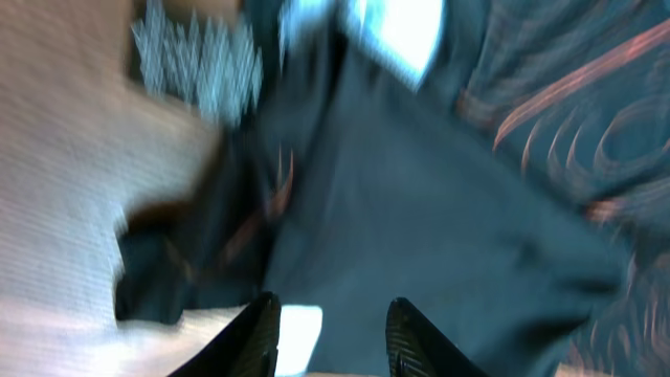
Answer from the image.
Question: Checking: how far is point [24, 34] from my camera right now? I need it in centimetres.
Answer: 9.9 centimetres

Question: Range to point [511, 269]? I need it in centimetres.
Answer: 19.8 centimetres

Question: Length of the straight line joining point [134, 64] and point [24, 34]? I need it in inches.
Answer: 1.1 inches

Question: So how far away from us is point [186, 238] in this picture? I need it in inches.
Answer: 5.4 inches

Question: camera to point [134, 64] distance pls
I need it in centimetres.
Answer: 10.9 centimetres

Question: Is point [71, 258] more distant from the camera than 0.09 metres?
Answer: yes

